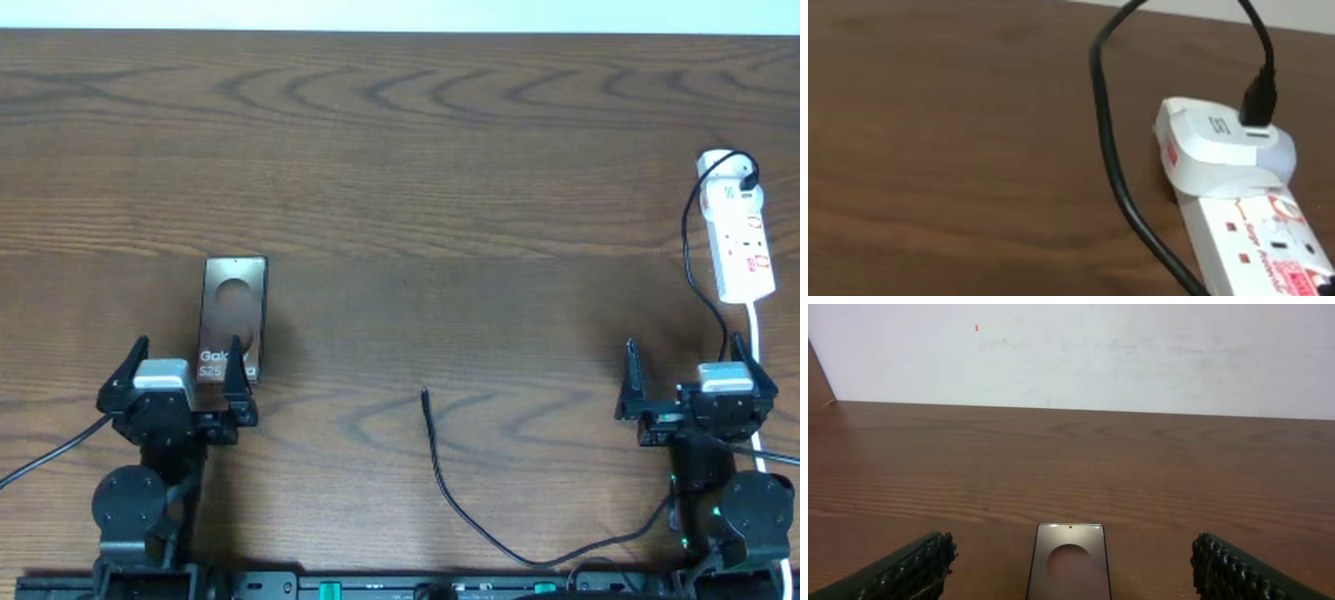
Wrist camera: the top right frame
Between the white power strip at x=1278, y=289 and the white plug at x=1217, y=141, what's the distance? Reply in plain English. A string stretched from the white power strip at x=1278, y=289 to the white plug at x=1217, y=141 would measure 8 cm.
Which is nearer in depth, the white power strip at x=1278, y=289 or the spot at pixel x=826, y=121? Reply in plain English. Checking the white power strip at x=1278, y=289 against the spot at pixel x=826, y=121, the one with less depth is the white power strip at x=1278, y=289.
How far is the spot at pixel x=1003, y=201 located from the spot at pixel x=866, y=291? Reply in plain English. Going straight from the spot at pixel x=1003, y=201 to the spot at pixel x=866, y=291 covers 10 cm.
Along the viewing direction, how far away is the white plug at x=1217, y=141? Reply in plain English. The camera sees the white plug at x=1217, y=141 at a depth of 35 cm.
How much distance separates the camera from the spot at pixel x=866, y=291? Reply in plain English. Looking through the camera, the spot at pixel x=866, y=291 is about 29 cm away.
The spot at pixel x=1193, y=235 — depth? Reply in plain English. From where the picture was taken, the spot at pixel x=1193, y=235 is about 36 cm away.
